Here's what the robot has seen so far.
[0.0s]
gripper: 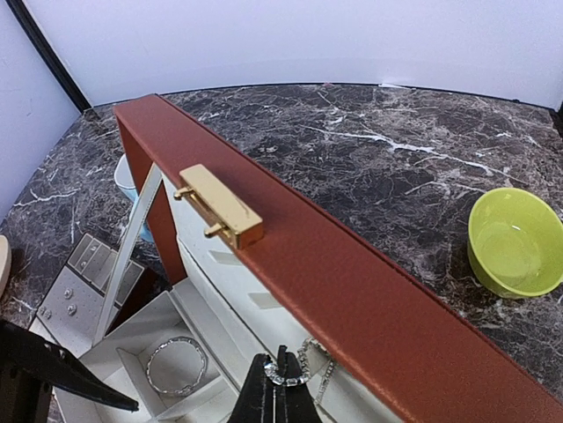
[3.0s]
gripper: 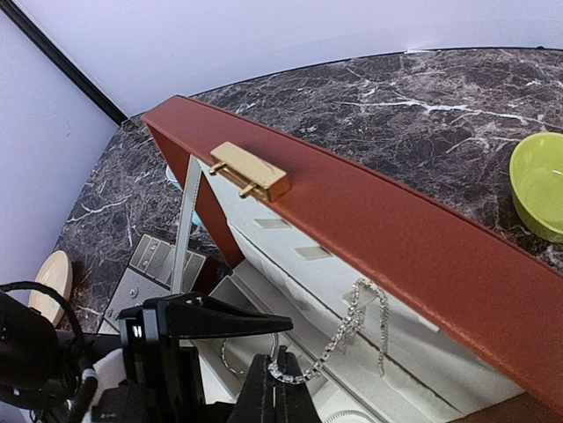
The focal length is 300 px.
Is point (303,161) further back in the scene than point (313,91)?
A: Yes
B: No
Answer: B
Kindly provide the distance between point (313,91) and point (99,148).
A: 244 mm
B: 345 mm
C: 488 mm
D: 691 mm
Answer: D
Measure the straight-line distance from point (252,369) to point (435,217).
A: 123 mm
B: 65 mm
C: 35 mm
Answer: B
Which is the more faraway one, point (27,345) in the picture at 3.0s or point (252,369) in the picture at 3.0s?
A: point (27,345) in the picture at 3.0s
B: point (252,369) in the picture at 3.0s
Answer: A
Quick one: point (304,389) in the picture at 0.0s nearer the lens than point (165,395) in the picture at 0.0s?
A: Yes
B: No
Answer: A
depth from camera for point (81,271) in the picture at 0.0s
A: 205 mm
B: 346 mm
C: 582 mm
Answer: B
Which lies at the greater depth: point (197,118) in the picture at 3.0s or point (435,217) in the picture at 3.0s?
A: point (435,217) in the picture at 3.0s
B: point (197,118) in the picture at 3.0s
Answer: B
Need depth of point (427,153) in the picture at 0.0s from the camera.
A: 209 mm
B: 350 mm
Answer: B
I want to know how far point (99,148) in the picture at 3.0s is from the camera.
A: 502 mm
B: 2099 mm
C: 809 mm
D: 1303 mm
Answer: C
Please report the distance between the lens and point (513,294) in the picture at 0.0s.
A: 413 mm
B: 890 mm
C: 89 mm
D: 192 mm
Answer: D
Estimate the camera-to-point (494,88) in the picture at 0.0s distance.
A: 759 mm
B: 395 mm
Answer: B
